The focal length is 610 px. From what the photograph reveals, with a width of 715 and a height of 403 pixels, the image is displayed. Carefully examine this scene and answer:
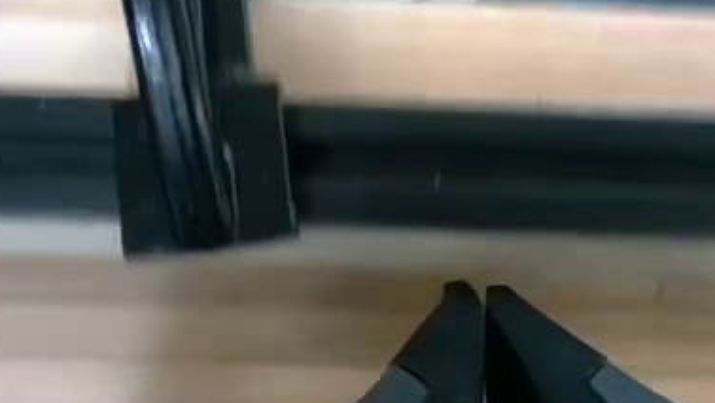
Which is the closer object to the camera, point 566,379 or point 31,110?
point 566,379

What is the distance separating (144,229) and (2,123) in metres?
0.033

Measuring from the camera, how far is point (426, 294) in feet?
0.367

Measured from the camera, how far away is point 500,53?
4.35 inches

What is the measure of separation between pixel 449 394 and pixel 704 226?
7.0 centimetres

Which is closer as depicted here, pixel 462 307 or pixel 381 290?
pixel 462 307

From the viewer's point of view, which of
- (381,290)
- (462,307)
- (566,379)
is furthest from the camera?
(381,290)

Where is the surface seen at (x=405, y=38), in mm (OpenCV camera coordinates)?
(9, -30, 112)

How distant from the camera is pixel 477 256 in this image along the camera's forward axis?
0.366ft

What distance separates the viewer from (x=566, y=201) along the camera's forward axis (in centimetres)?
10.4

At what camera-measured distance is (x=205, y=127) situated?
0.087m

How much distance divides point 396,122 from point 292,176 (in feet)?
0.063

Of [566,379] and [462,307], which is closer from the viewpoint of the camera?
[566,379]

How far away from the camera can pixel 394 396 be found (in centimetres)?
6.5

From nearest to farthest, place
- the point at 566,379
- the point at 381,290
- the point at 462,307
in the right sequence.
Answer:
the point at 566,379 < the point at 462,307 < the point at 381,290

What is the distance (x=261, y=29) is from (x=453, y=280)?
0.057 metres

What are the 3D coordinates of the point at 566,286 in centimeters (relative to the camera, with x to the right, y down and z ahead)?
(3.9, 1.6, 11.0)

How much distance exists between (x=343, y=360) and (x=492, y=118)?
0.167 feet

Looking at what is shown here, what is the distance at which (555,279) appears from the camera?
110 mm

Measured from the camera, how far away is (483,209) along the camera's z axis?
10.6 cm

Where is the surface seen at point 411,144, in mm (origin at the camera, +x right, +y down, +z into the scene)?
(9, -9, 101)

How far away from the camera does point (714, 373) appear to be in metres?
0.106
